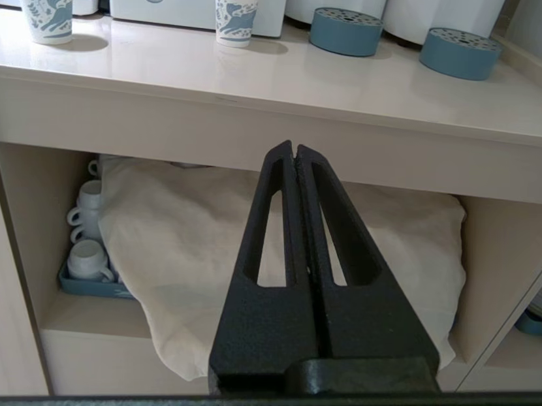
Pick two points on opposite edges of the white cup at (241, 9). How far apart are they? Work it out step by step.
Actual span ≈ 6.0 cm
Edge pixels: (215, 5), (256, 12)
Apparent span = √((256 − 215)² + (12 − 5)²) = 42 px
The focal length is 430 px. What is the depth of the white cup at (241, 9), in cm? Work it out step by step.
Distance from the camera = focal length × actual span / apparent span = 430 × 6.0 / 42 = 61.4 cm
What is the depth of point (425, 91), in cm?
61.6
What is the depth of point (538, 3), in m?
0.842
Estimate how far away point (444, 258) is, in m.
0.825
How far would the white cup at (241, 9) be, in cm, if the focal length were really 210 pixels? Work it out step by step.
Distance from the camera = focal length × actual span / apparent span = 210 × 6.0 / 42 = 30.0 cm
